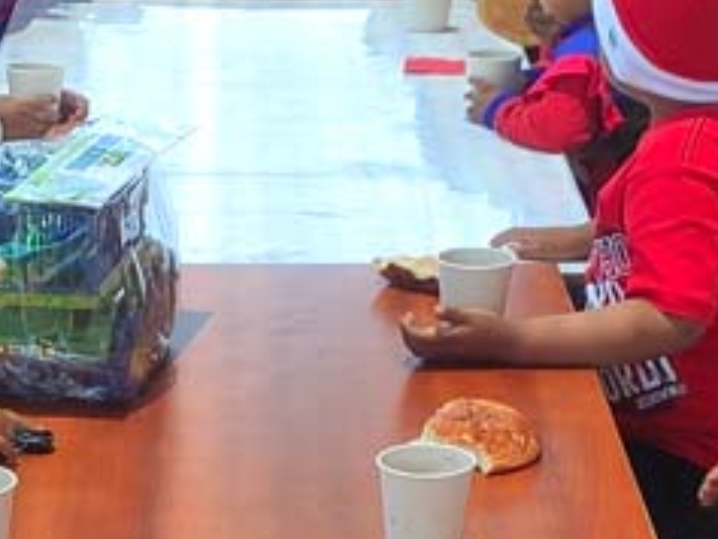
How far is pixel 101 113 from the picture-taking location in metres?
4.09

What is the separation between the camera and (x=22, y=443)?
2.75 m

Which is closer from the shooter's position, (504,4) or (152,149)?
(152,149)

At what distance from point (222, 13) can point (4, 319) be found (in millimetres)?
2071

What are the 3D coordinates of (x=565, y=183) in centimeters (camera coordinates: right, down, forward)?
(36, -15, 379)

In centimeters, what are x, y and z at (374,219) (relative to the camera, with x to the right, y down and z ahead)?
(3, -9, 364)

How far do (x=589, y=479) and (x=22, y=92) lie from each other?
5.56ft

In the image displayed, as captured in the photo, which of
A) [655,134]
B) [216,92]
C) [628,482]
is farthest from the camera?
[216,92]

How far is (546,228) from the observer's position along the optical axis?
3.57m

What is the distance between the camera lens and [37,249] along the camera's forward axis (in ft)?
9.11

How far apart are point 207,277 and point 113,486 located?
784 millimetres

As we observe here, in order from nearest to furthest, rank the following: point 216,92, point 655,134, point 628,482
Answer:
1. point 628,482
2. point 655,134
3. point 216,92

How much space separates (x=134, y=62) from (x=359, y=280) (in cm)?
127

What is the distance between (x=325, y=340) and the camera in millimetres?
3145

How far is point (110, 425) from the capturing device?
284cm

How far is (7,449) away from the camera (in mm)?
2719

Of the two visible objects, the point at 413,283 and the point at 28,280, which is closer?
the point at 28,280

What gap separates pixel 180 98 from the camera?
4.24 meters

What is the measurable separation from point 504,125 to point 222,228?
0.66 meters

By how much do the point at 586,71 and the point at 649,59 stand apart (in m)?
0.73

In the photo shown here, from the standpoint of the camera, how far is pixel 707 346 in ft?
11.0

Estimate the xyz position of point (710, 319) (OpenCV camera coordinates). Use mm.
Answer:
(496, 70, 3066)
